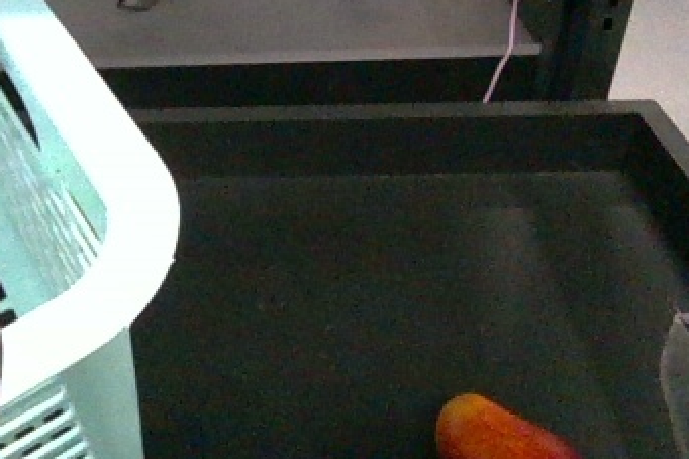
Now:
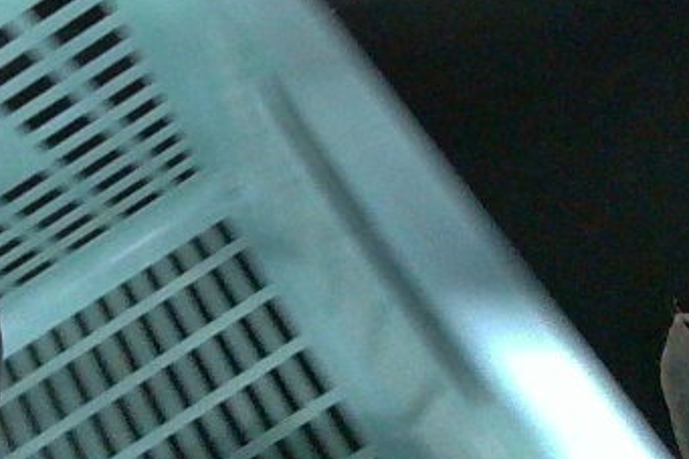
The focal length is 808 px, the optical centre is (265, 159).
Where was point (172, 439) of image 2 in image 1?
out of view
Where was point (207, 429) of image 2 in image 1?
out of view
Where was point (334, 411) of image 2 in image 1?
out of view
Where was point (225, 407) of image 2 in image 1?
out of view
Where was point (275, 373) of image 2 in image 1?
out of view
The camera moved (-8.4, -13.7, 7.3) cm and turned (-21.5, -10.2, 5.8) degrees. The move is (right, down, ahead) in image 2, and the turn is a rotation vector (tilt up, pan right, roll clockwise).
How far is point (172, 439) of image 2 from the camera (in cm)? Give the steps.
Match in image 1: out of view, so can't triangulate
Depth by eye ≈ 38.4 cm
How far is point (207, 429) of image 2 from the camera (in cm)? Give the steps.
Match in image 1: out of view, so can't triangulate
Depth by eye ≈ 38.1 cm
